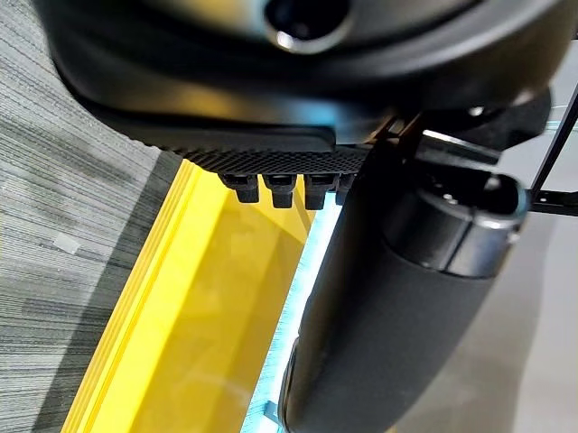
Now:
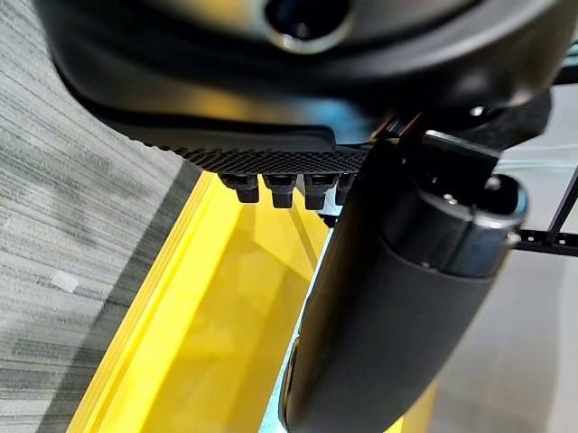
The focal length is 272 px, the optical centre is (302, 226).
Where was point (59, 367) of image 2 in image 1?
[68, 324]
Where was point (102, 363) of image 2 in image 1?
[109, 323]
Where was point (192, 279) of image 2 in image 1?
[191, 241]
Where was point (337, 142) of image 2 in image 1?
on the gripper
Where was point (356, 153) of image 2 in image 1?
on the gripper
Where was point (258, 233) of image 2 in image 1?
hidden
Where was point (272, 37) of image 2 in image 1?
on the gripper
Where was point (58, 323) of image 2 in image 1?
[63, 283]
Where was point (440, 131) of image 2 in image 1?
on the gripper
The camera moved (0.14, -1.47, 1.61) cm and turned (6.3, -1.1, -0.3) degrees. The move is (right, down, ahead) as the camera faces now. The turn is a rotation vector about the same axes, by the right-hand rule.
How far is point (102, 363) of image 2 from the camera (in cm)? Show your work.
Same point in image 1: (109, 323)
Lens distortion: small
Without the rotation = (109, 323) rotated by (-6.3, 1.1, 0.3) degrees = (107, 356)
Shift in y = 356 - 363 = -7 px, too small to triangulate
Depth: about 48.8 cm
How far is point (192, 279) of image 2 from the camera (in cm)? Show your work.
Same point in image 1: (191, 241)
Lens distortion: small
Without the rotation = (191, 241) rotated by (-6.3, 1.1, 0.3) degrees = (196, 270)
Shift in y = 270 - 279 = -9 px, too small to triangulate
Depth: about 55.5 cm
